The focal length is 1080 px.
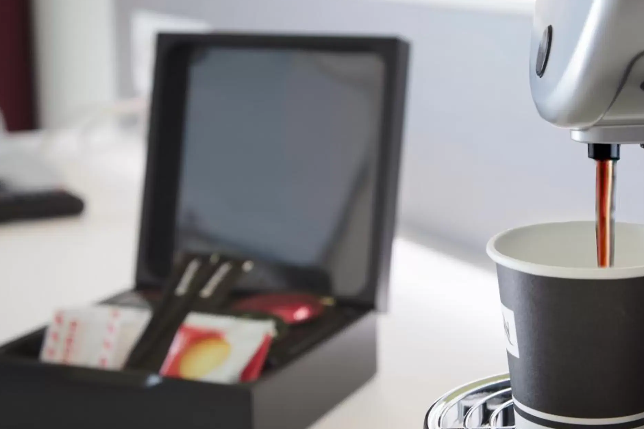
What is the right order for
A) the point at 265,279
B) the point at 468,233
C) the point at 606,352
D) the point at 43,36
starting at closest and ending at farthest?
the point at 606,352, the point at 265,279, the point at 468,233, the point at 43,36

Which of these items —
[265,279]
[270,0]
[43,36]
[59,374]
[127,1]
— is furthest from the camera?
[43,36]

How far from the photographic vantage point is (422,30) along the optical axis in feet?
3.71

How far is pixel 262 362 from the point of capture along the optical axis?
26.8 inches

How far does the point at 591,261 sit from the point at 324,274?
16.1 inches

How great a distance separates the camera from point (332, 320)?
0.78 metres

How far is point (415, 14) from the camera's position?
114cm

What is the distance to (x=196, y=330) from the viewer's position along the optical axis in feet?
2.32

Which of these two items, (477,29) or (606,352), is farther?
(477,29)

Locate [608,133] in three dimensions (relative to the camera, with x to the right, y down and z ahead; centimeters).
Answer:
(11, -3, 43)

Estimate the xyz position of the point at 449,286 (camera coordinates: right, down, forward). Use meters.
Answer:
(0.12, 0.07, 1.00)

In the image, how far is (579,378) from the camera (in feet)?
1.41

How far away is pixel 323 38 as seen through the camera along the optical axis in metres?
0.92

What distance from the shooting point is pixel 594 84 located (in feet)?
1.30

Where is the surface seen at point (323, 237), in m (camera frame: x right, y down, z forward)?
(0.00, 0.02, 0.90)

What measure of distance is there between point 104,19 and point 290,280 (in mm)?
1064

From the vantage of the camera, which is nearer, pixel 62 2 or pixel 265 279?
pixel 265 279

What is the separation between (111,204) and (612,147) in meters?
0.93

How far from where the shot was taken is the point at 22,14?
83.4 inches

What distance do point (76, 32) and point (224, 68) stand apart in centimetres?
108

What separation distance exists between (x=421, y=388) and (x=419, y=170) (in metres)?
0.46
